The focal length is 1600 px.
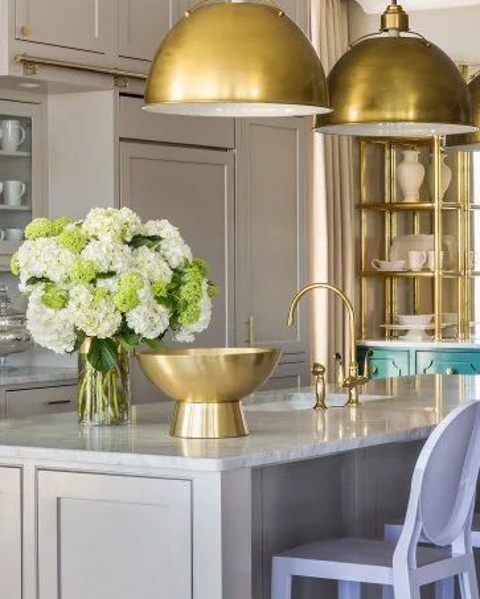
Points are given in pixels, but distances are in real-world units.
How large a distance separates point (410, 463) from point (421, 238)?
161 inches

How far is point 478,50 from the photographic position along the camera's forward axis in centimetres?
874

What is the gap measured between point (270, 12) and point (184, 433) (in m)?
1.09

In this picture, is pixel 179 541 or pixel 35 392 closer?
pixel 179 541

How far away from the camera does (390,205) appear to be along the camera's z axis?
350 inches

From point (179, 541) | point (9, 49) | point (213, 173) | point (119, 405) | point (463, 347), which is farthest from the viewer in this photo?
point (463, 347)

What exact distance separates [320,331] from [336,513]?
13.8 feet

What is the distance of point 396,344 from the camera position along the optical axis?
340 inches

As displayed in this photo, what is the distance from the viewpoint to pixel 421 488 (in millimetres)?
3639

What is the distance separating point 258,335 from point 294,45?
3.41 m

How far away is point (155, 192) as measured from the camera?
674 centimetres

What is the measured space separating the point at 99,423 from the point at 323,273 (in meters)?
4.56

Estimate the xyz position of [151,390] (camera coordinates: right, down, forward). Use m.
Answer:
(-0.37, 0.38, 6.76)

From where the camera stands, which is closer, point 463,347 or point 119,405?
point 119,405

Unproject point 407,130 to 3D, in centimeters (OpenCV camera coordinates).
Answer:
(53, -53, 501)

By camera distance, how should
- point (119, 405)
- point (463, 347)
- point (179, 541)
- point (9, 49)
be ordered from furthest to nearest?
1. point (463, 347)
2. point (9, 49)
3. point (119, 405)
4. point (179, 541)

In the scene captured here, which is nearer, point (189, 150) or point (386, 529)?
point (386, 529)

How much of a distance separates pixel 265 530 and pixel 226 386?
0.50 m

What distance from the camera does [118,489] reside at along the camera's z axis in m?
3.67

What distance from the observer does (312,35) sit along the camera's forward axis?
28.3 ft

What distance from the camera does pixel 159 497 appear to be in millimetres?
3606

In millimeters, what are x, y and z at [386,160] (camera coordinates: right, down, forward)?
(841, -796, 9123)

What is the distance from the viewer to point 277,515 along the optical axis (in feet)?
13.7
